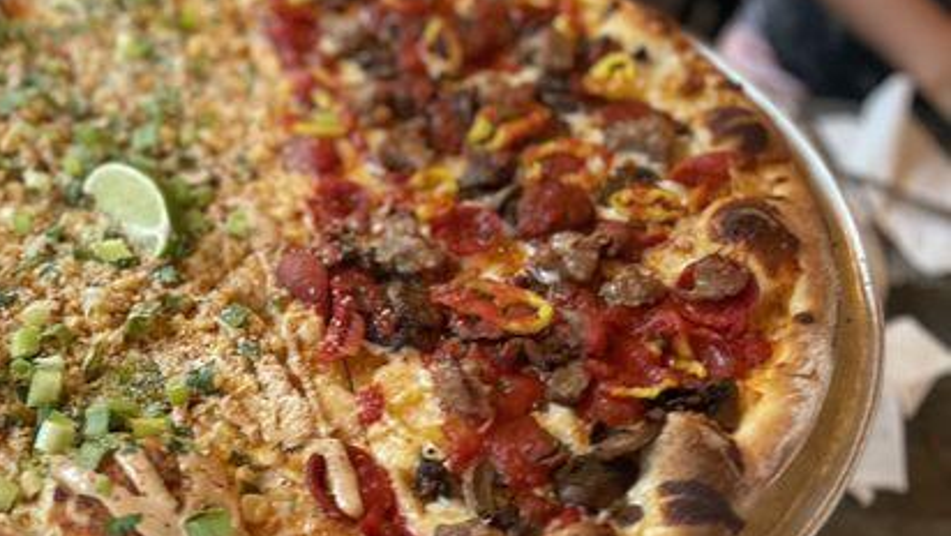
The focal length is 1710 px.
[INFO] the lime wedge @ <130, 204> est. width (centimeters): 2.2
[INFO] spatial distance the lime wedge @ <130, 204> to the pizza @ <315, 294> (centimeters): 8.6
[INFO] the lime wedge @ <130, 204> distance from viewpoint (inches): 27.2
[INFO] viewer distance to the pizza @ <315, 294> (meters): 0.671
